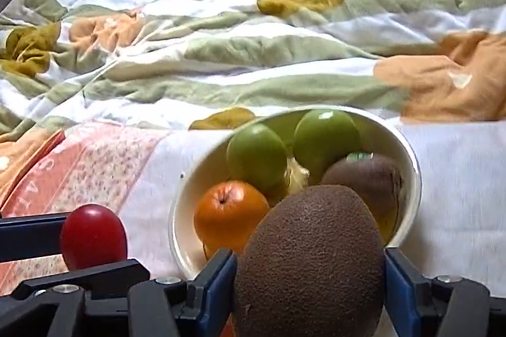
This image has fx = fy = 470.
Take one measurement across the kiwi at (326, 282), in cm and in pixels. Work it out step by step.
Physical span: about 4.0 cm
Edges: (235, 281), (383, 284)
Span in the image = sqrt((383 - 235)^2 + (284 - 281)^2) = 148 px
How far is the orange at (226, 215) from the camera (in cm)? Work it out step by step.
Physical span: about 5.8 cm
Edges: (206, 246), (248, 184)
Span in the image = sqrt((248 - 206)^2 + (246 - 184)^2) = 75 px
Distance = focal length * physical span / span in the image = 470 * 5.8 / 75 = 36.3 cm
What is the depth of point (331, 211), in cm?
13.1
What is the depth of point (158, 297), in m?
0.091
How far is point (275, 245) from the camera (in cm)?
12.4
